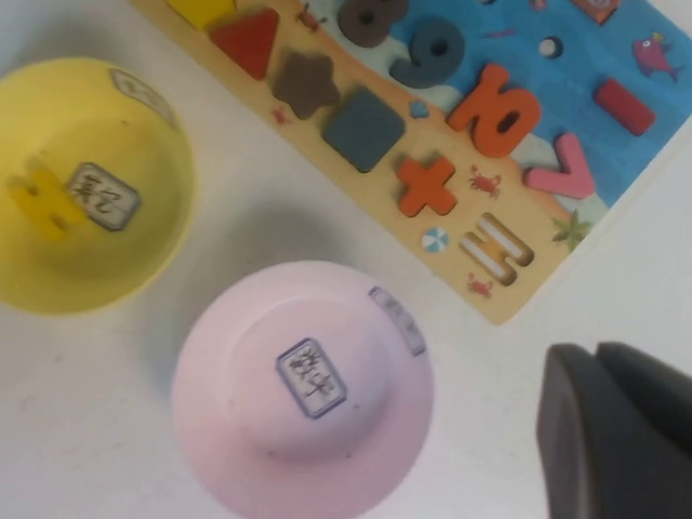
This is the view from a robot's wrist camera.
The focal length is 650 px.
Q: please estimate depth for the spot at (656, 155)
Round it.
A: 35 centimeters
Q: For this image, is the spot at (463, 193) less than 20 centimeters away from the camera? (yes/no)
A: no
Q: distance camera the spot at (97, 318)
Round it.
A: 35 centimeters
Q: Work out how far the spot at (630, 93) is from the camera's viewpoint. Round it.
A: 35 centimeters
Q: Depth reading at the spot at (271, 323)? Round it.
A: 35 centimeters
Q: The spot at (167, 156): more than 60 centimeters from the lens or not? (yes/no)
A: no
